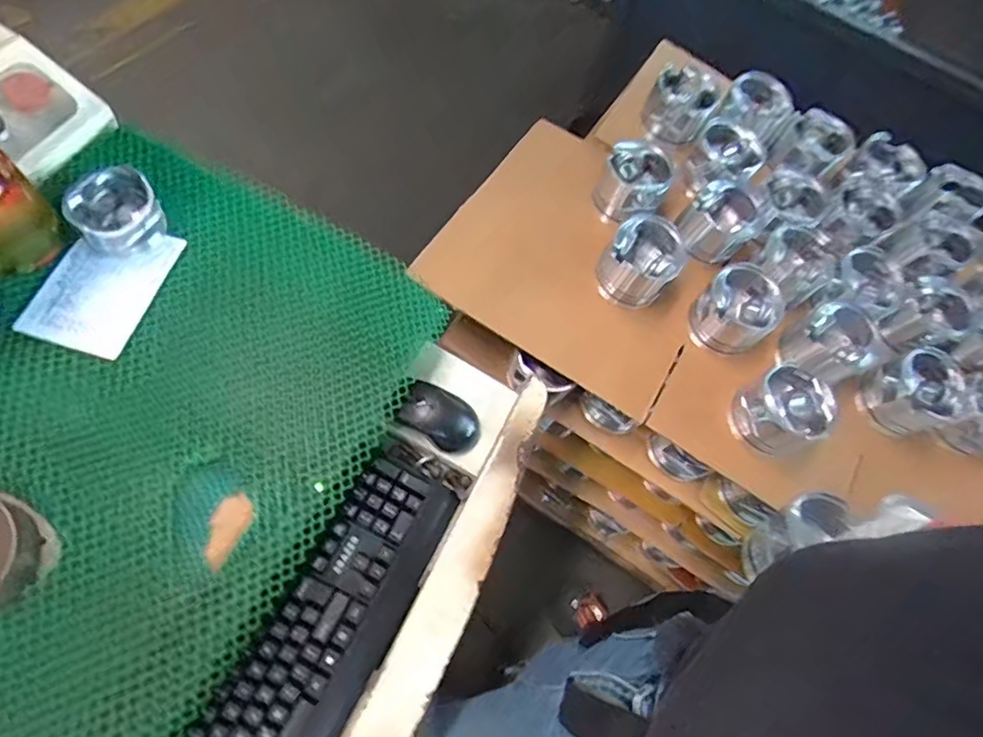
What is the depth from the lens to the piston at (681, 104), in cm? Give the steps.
Edges: (695, 64), (655, 140)
Actual size parallel to the image plane ≈ 15.1 cm
Apparent size = √((695 − 655)² + (140 − 64)²) = 86 px
Focal length ≈ 590 px
Depth = focal length × actual size / apparent size = 590 × 15.1 / 86 = 103.6 cm
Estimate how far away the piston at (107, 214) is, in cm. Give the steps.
Edges: (66, 220), (148, 180)
Actual size parallel to the image plane ≈ 9.6 cm
Apparent size = √((148 − 66)² + (220 − 180)²) = 91 px
Depth = focal length × actual size / apparent size = 590 × 9.6 / 91 = 62.2 cm
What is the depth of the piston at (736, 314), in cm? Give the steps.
Edges: (764, 273), (698, 345)
Actual size parallel to the image plane ≈ 14.6 cm
Apparent size = √((764 − 698)² + (345 − 273)²) = 98 px
Depth = focal length × actual size / apparent size = 590 × 14.6 / 98 = 87.9 cm
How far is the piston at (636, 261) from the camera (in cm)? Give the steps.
Edges: (670, 222), (611, 301)
Actual size parallel to the image plane ≈ 15.1 cm
Apparent size = √((670 − 611)² + (301 − 222)²) = 99 px
Depth = focal length × actual size / apparent size = 590 × 15.1 / 99 = 90.0 cm
